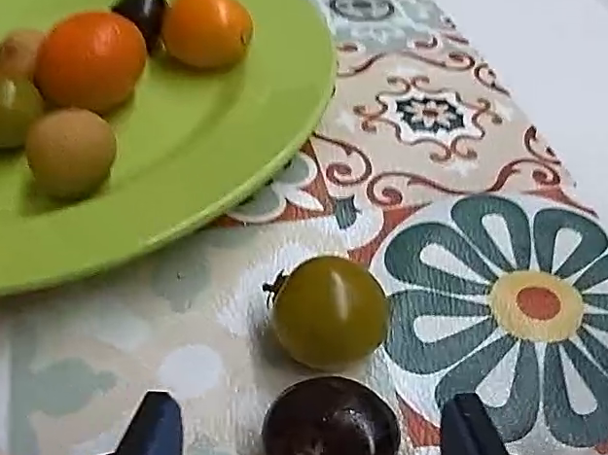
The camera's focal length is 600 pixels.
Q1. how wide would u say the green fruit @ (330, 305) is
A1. 2.7 centimetres

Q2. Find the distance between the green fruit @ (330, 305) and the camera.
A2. 13.7 centimetres

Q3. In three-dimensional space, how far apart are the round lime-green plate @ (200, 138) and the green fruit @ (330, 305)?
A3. 7.9 centimetres

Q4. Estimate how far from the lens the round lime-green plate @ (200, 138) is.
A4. 18.6 centimetres

